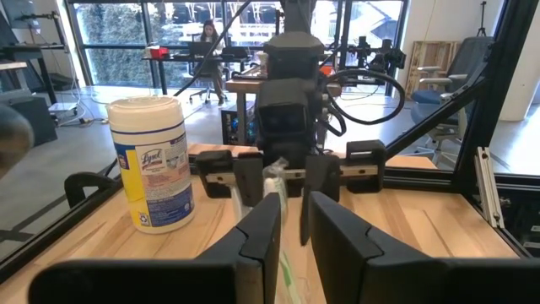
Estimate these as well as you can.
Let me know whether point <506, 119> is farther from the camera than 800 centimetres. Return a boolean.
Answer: False
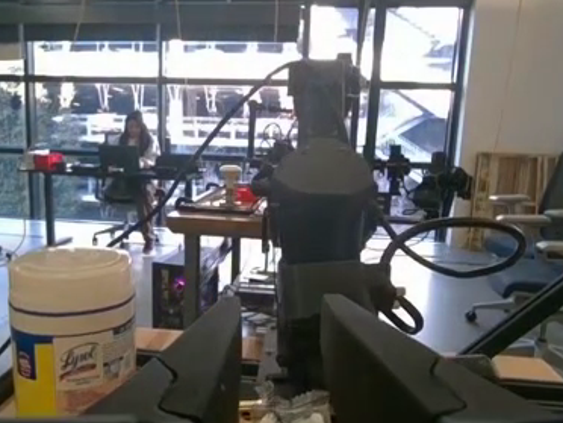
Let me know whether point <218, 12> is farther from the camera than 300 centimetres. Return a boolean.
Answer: True
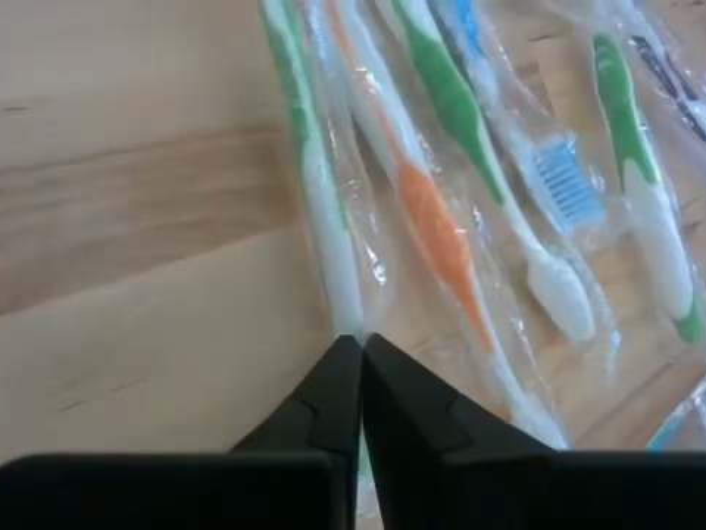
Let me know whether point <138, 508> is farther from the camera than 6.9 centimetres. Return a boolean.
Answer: False
